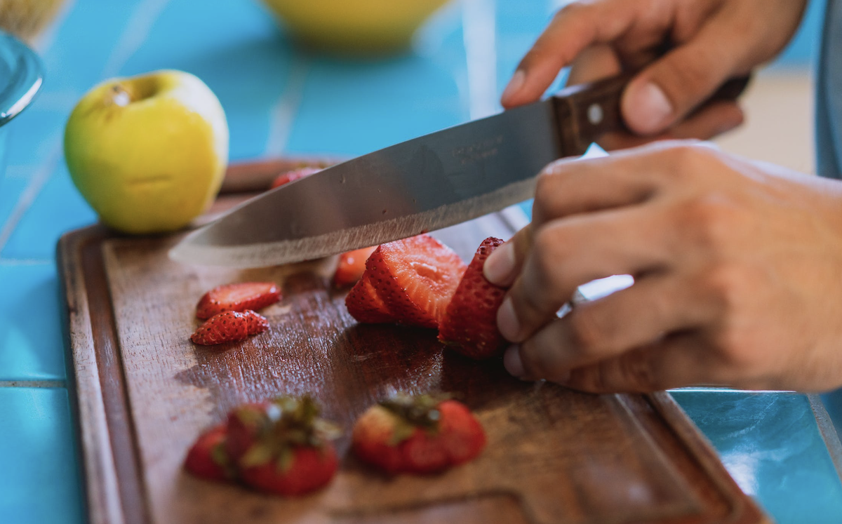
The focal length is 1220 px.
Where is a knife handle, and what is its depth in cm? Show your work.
Position in the image: (605, 109)
Edge pixels: (557, 120), (749, 78)
Apparent span = sqrt((749 - 557)^2 + (120 - 78)^2) = 197 px
Physical span ≈ 8.7 cm
Distance = focal length * physical span / apparent span = 1220 * 8.7 / 197 = 53.9 cm
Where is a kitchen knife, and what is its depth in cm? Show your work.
Position in the image: (413, 184)
Edge pixels: (177, 259), (746, 78)
Apparent span = sqrt((746 - 177)^2 + (259 - 78)^2) = 597 px
Physical span ≈ 24.6 cm
Distance = focal length * physical span / apparent span = 1220 * 24.6 / 597 = 50.3 cm
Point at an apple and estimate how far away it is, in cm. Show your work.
Position in the image: (148, 151)
Edge pixels: (88, 201), (214, 95)
Apparent span = sqrt((214 - 88)^2 + (201 - 95)^2) = 165 px
Physical span ≈ 7.4 cm
Distance = focal length * physical span / apparent span = 1220 * 7.4 / 165 = 54.7 cm
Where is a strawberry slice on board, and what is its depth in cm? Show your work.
Position in the image: (417, 435)
Edge pixels: (353, 437), (484, 432)
Apparent span = sqrt((484 - 353)^2 + (437 - 432)^2) = 131 px
Physical span ≈ 4.4 cm
Distance = focal length * physical span / apparent span = 1220 * 4.4 / 131 = 41.0 cm
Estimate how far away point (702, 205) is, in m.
0.39
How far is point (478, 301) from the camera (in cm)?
44.5
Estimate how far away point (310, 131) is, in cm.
70.7
